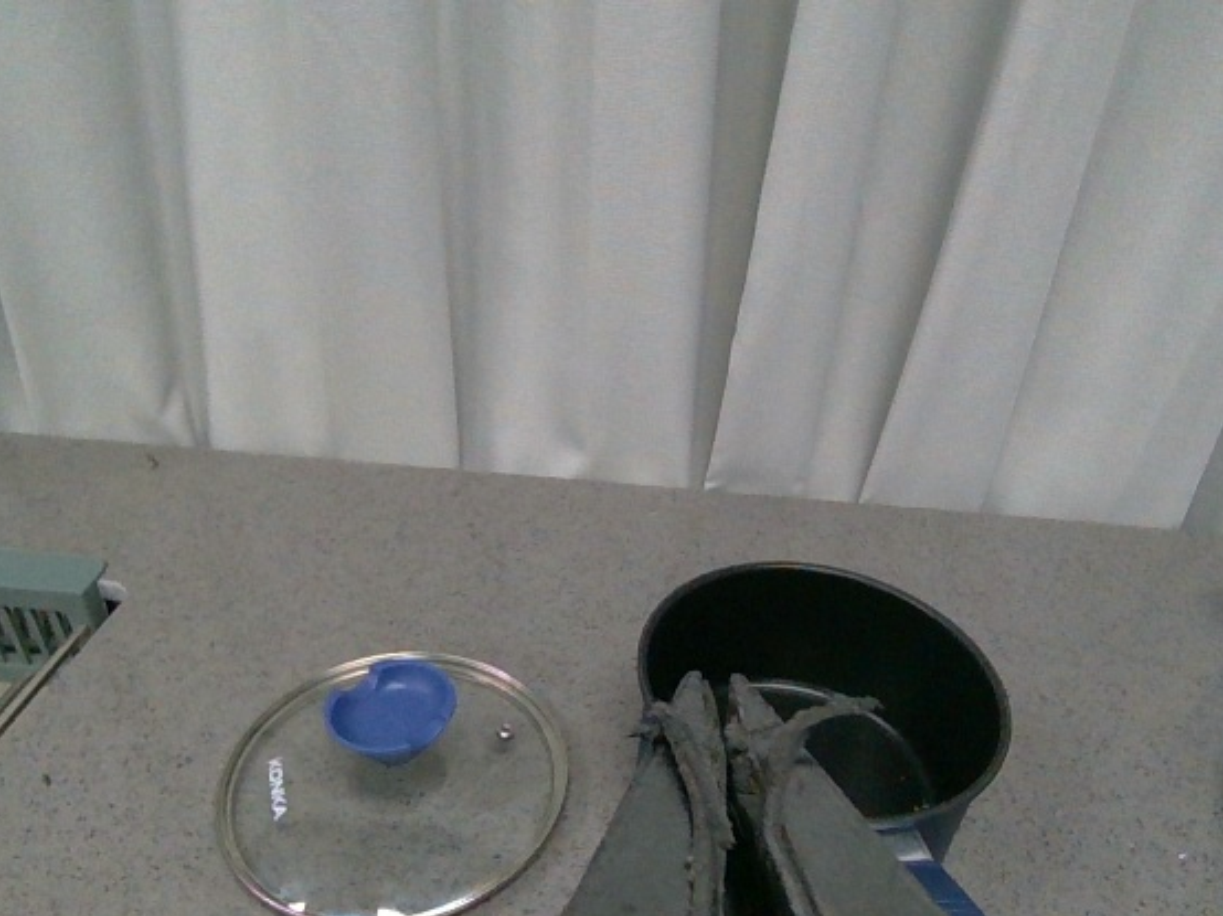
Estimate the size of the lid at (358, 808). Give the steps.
Real span ≈ 16.9 cm
Edge pixels: (235, 870), (549, 713)
Apparent span = √((549 - 235)² + (870 - 713)²) = 351 px
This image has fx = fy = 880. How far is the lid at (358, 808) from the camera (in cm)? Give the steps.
Depth = focal length × real span / apparent span = 880 × 16.9 / 351 = 42.4 cm
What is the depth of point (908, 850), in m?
0.335
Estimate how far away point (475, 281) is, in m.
0.637
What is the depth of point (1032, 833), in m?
0.444
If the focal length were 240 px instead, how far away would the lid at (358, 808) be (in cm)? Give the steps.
Depth = focal length × real span / apparent span = 240 × 16.9 / 351 = 11.6 cm
